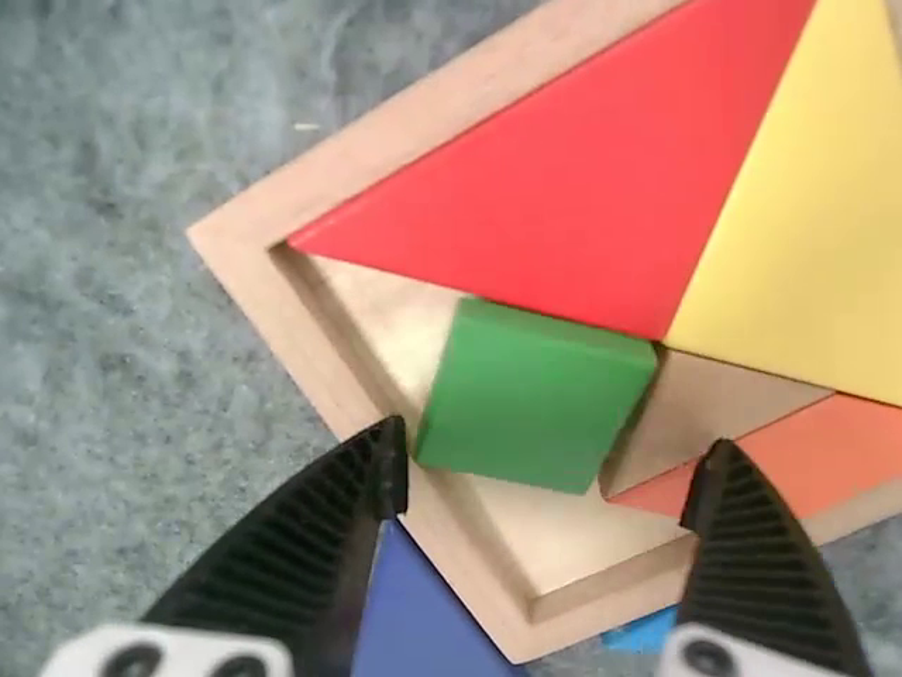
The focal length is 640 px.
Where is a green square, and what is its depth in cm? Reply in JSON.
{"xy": [536, 395], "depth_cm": 12.2}
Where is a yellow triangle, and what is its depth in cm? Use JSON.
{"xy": [804, 240], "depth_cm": 11.3}
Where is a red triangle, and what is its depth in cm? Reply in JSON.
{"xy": [564, 213], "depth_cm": 11.1}
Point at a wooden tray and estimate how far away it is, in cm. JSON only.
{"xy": [353, 184], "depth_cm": 11.0}
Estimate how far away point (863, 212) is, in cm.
11.1
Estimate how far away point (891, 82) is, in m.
0.102
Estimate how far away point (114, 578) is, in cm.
15.5
